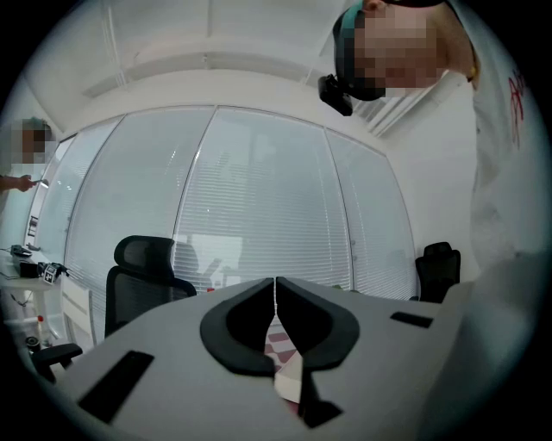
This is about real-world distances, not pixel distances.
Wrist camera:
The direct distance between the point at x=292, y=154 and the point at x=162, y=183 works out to 0.928 m.
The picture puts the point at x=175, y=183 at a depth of 0.659 m.
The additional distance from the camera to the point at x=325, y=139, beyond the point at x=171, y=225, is 0.531 m.
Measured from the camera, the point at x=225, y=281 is 0.599 m away.
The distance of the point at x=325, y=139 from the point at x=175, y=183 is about 1.319 m.
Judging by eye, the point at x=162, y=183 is 0.638 m from the camera.
